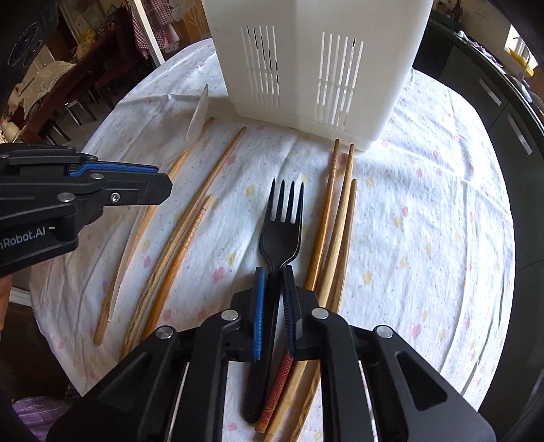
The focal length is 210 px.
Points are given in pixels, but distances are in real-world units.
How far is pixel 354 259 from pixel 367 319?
41 millimetres

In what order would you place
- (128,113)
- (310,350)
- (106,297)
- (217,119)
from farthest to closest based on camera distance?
(128,113) > (217,119) > (106,297) > (310,350)

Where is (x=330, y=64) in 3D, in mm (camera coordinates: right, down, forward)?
(37, -98, 96)

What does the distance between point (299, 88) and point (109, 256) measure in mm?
203

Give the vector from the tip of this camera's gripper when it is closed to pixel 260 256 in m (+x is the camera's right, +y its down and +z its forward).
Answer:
(-0.008, -0.016, 0.005)

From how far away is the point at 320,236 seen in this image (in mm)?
132

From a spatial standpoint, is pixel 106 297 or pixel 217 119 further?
pixel 217 119

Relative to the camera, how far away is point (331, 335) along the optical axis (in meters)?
0.065

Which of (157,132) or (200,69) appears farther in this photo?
(200,69)

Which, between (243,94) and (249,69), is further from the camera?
(243,94)

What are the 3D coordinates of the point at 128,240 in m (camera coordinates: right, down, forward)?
(-0.118, 0.013, 0.146)

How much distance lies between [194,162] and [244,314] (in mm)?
133

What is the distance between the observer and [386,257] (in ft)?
0.416

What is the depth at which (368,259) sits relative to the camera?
5.04 inches

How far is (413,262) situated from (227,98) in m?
0.232

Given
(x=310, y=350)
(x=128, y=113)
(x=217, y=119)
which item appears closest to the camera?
(x=310, y=350)

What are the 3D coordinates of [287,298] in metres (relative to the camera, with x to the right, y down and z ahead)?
(0.008, 0.034, 0.092)

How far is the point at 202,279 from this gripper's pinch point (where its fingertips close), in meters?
0.047

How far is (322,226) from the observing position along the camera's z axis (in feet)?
0.438

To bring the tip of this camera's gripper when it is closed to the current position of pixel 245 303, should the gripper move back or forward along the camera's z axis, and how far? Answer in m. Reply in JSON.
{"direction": "back", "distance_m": 0.037}

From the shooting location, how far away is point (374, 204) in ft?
0.463

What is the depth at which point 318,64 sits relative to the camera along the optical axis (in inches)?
3.93

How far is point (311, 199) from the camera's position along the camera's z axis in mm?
145

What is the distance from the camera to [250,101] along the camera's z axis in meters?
0.158

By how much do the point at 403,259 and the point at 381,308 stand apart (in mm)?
38

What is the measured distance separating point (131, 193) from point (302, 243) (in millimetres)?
105

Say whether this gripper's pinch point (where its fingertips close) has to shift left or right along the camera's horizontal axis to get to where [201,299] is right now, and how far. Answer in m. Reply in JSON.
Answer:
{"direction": "left", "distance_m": 0.046}
